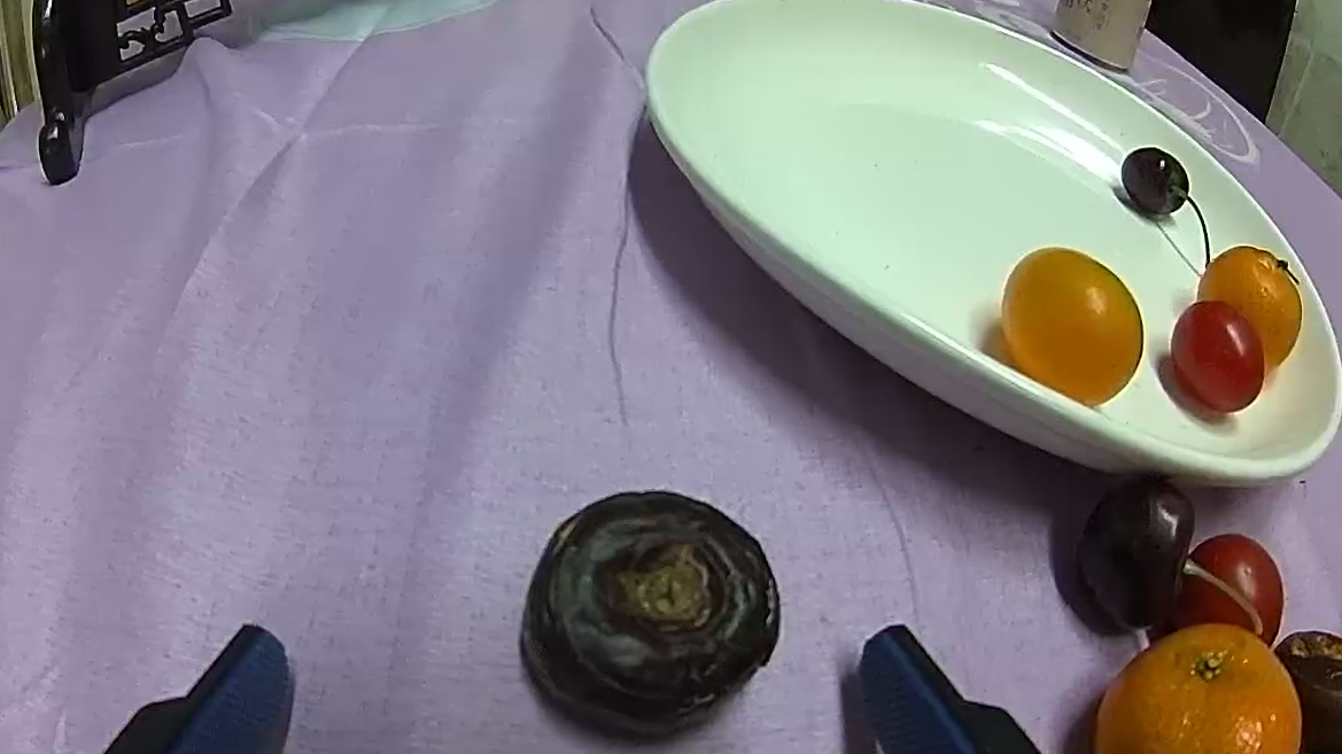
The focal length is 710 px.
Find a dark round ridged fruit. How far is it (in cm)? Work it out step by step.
Pixel: (654, 599)
Endpoints: (599, 725), (705, 504)
Apparent size = √((705 - 599)² + (725 - 504)²) = 245 px
Actual size ≈ 3.9 cm
Distance = focal length × actual size / apparent size = 710 × 3.9 / 245 = 11.3 cm
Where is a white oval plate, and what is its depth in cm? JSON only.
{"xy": [884, 148], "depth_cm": 21.4}
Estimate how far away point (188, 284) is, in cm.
17.8
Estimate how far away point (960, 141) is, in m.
0.223
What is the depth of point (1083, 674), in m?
0.110
